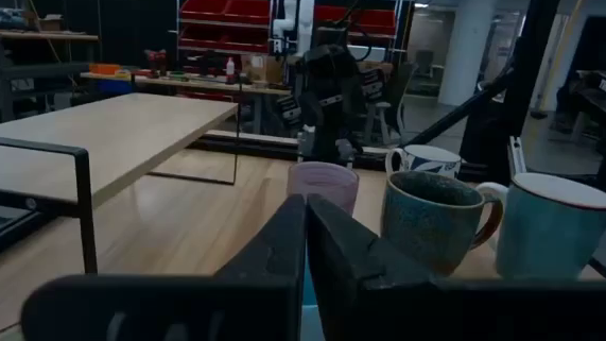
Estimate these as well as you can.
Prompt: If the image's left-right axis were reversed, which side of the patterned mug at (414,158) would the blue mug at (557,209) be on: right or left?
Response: Left.

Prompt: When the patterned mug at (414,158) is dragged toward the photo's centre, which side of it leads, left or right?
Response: Left.

